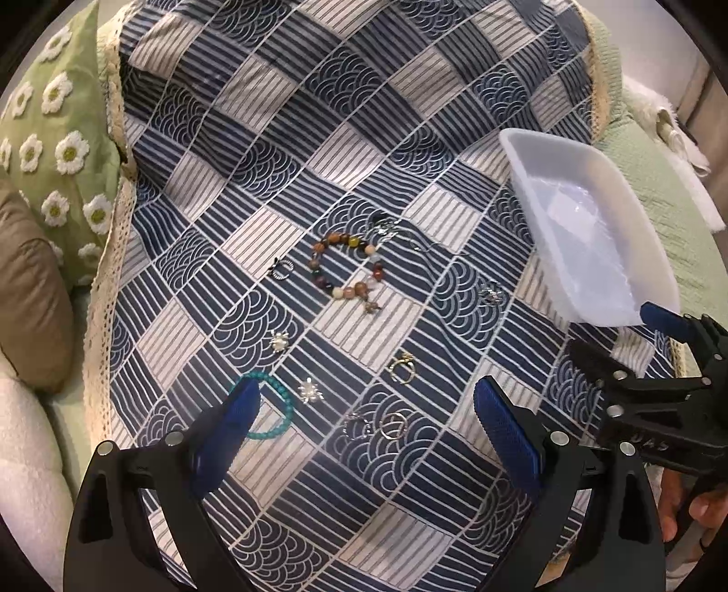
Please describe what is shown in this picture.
Several pieces of jewellery are spread out on a dark blue and white patterned cloth, with a white plastic container to the right, cushions to the left and black gripper fingers with blue pads in the foreground.
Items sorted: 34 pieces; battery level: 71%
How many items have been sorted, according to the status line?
According to the status line, 34 pieces have been sorted.
In this picture, how far from the camera is the blue-and-white patchwork cloth at pixel [345, 150] (m)? Just the number.
0.323
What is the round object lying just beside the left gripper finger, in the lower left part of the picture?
A turquoise beaded bracelet.
Tell me whether point [434, 495] is closer to the camera than point [173, 182].
Yes
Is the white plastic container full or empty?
The white plastic container is empty.
Work out which of point [417, 370] and point [315, 239] is closer to the camera.
point [417, 370]
Depth to point [241, 114], please. Use m. Just the number.
0.257
